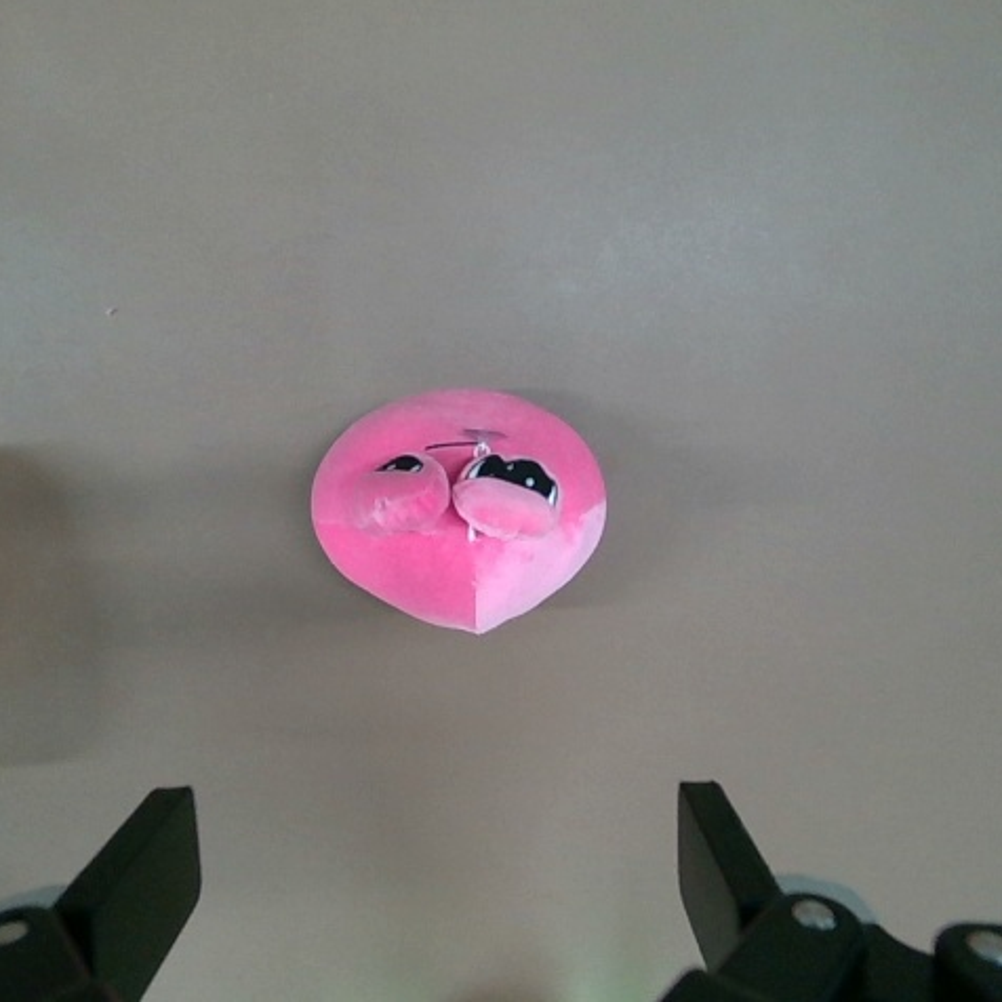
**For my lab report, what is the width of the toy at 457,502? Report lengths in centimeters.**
17.2

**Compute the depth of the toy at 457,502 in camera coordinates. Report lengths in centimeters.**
42.8

